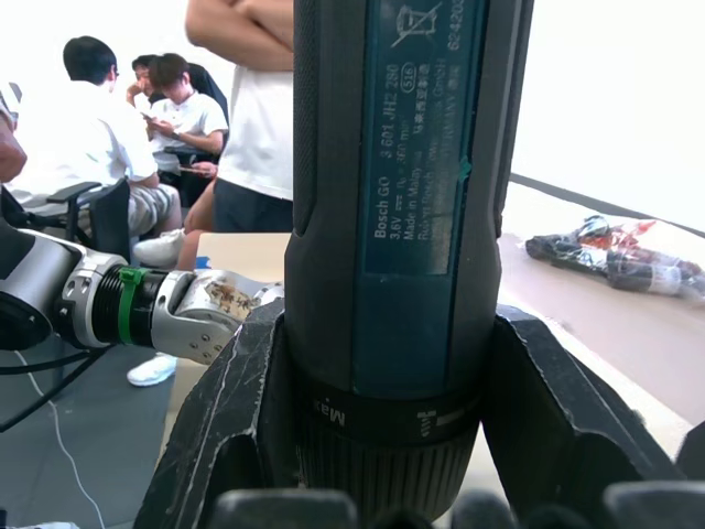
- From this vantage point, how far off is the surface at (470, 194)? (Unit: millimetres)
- approximately 61 millimetres
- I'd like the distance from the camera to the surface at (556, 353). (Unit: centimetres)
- approximately 6.7 centimetres
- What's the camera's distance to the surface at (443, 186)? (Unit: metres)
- approximately 0.060 metres
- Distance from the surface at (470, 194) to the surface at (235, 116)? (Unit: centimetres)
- approximately 96.2 centimetres
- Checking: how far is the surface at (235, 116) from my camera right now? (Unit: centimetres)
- approximately 92.9 centimetres
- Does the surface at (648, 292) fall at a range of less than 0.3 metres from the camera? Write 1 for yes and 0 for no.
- 0
